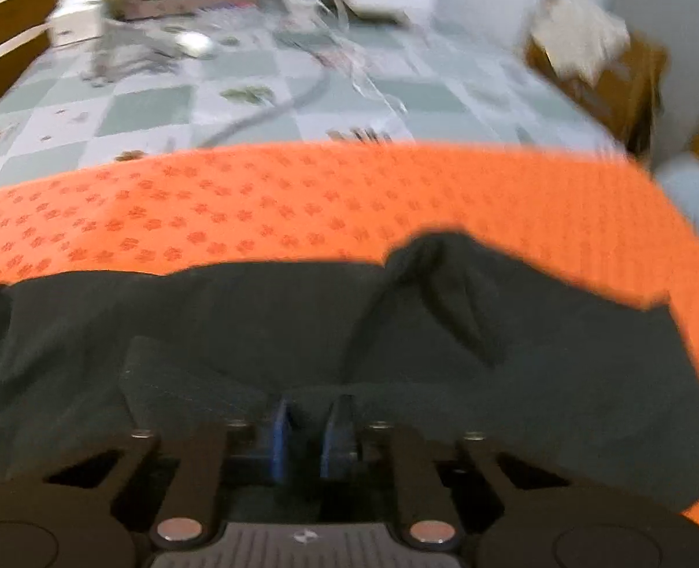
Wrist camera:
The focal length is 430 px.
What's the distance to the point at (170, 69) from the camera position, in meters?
0.551 meters, roughly.
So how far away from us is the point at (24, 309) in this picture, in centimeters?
About 19.1 centimeters.
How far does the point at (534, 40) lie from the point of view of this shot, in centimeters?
Estimated at 104.1 centimeters.
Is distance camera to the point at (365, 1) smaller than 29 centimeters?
No.
